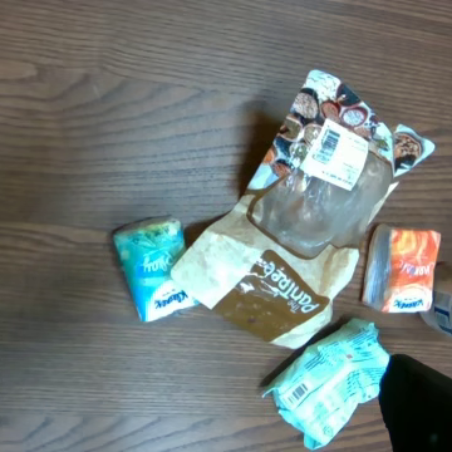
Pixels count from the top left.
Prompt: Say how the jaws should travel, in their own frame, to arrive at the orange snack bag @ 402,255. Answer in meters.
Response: Shift 0.187 meters right, 0.103 meters down and 0.233 meters forward.

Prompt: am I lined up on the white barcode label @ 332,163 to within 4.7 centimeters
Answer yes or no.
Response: no

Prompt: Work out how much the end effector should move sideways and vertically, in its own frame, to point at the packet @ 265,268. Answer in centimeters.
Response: To line the gripper up with the packet @ 265,268 in its own frame, it should move 6.1 centimeters right and 9.0 centimeters down.

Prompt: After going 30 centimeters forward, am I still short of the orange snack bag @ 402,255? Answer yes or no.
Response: no

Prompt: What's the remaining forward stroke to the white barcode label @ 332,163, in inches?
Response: I'd say 8.5 inches.

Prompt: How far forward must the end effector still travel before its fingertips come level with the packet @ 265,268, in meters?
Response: Roughly 0.191 meters.

